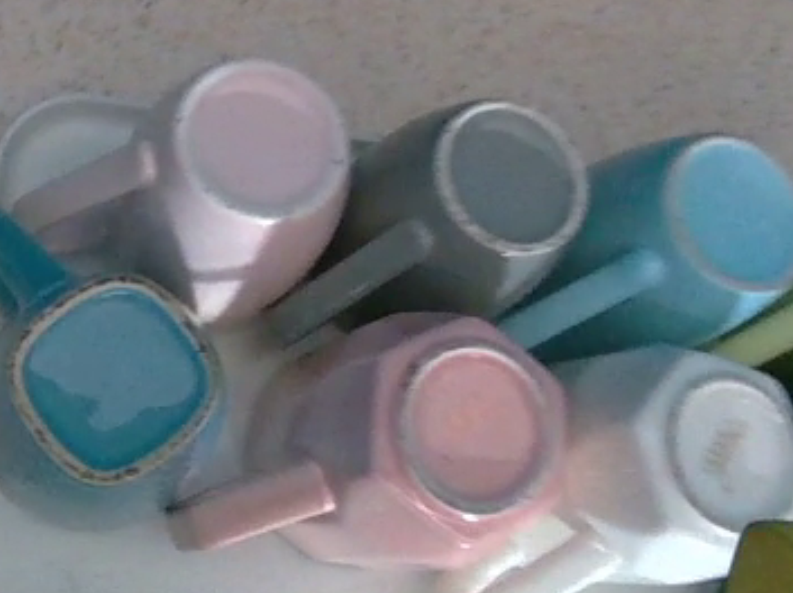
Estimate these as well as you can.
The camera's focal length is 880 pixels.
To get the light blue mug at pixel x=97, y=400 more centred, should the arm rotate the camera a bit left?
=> yes
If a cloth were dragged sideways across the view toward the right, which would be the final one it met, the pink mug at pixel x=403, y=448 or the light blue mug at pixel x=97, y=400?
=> the pink mug
